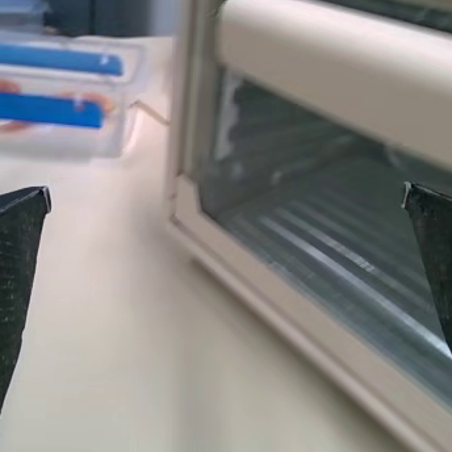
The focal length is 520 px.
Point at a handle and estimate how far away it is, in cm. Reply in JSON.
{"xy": [413, 101], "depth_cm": 13.8}
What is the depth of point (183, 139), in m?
0.28
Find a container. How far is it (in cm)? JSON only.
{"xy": [30, 93], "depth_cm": 39.3}
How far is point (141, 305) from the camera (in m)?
0.28
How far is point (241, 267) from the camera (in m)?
0.26
